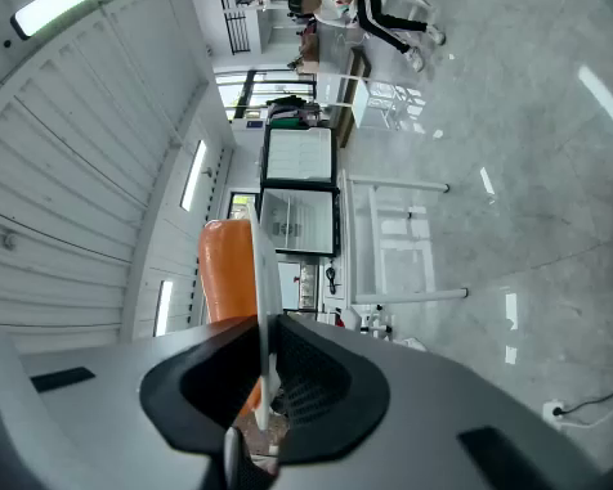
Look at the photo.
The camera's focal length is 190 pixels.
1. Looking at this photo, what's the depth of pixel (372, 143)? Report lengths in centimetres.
238.7
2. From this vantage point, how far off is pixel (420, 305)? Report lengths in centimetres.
151.2
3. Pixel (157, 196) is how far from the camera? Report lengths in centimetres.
193.2
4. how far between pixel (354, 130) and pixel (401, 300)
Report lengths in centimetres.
303.5
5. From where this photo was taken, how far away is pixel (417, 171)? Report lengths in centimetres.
155.9
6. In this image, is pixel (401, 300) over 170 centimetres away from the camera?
no
